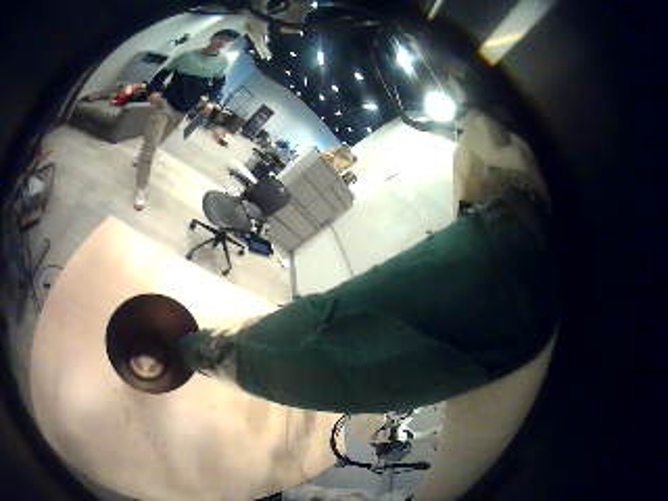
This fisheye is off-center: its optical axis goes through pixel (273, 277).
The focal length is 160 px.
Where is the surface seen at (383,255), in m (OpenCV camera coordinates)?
(1.088, -0.227, 1.392)

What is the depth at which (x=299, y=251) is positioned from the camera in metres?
2.550

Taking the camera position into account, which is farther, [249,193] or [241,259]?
[241,259]

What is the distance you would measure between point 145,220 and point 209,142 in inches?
136.52

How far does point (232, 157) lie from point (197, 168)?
6.289ft

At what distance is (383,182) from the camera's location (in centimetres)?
172.1

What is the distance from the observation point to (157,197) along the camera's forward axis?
1.297m

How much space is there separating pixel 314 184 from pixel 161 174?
6.539ft

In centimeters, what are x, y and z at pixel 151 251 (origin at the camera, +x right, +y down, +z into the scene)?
(-38.4, -8.2, 39.7)

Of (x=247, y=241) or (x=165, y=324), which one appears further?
(x=247, y=241)

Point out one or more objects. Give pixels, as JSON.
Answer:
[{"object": "green stem", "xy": [397, 314]}]

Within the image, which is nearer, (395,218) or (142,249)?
(142,249)

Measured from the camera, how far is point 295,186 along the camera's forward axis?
1891mm

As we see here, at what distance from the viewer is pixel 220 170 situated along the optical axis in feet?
8.451

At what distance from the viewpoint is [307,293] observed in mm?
1975

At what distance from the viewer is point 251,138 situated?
4.631 m

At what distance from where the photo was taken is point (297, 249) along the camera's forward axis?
2620 mm

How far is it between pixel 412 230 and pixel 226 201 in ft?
5.935
